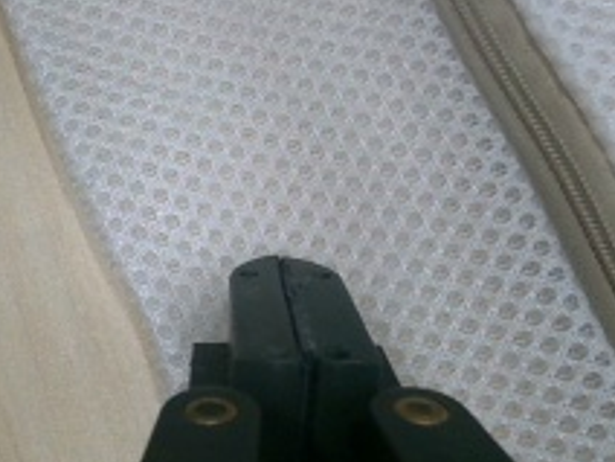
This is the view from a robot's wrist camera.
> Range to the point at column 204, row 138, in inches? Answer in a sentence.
Seen from the camera, the point at column 204, row 138 lies at a depth of 4.6 in.
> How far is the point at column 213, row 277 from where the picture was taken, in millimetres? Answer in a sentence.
The range from the camera to the point at column 213, row 277 is 114 mm.
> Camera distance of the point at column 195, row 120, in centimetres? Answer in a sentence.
The depth of the point at column 195, row 120 is 11.9 cm.
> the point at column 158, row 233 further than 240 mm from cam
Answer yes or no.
No.
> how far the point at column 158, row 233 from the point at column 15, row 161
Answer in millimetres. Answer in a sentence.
Measured in 3D, the distance from the point at column 158, row 233 to the point at column 15, row 161 is 31 mm.
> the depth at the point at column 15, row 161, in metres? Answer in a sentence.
From the lens, the point at column 15, row 161 is about 0.115 m away.
